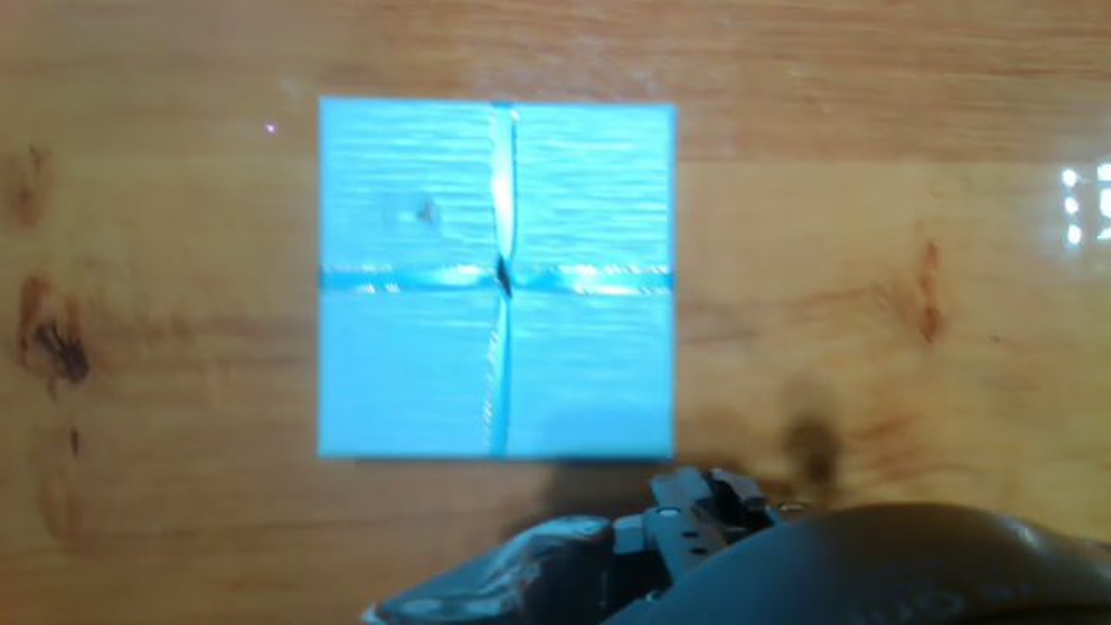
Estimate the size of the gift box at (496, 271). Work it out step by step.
Physical size ≈ 14.9 cm
Edges: (495, 456), (497, 102)
Size in pixels = √((497 − 495)² + (456 − 102)²) = 354 px
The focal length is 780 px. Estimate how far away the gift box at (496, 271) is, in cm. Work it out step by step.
Depth = focal length × physical size ÷ size in pixels = 780 × 14.9 ÷ 354 = 32.8 cm
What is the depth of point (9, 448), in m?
0.41
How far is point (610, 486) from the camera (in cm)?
40.5
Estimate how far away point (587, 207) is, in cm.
33.1
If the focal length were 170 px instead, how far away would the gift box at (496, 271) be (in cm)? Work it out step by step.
Depth = focal length × physical size ÷ size in pixels = 170 × 14.9 ÷ 354 = 7.2 cm
